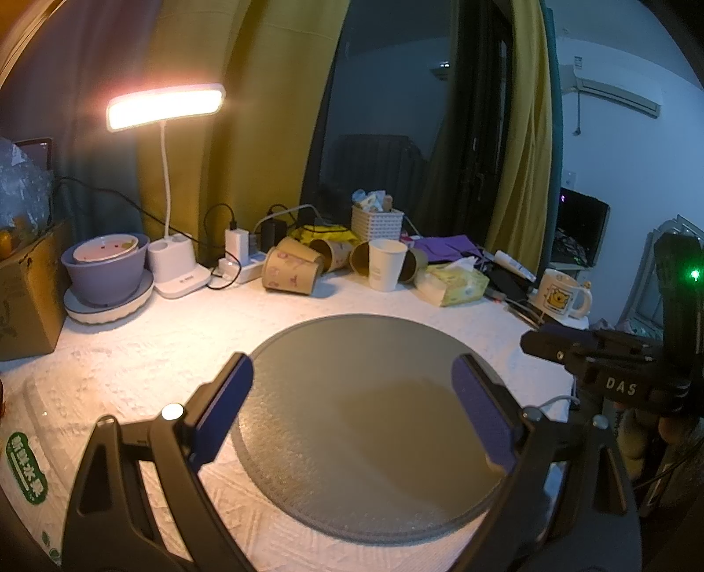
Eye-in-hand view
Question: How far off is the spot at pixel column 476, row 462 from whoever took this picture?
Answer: 198 mm.

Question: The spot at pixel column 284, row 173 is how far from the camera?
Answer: About 524 mm.

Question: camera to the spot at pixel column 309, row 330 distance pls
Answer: About 370 mm.

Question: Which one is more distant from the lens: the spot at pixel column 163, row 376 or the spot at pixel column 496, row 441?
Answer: I think the spot at pixel column 163, row 376.

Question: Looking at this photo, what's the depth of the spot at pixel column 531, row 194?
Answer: Roughly 1008 mm from the viewpoint.

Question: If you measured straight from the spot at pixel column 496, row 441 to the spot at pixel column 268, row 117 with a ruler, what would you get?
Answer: Just about 563 mm.

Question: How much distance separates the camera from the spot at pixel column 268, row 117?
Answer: 433 mm, roughly.

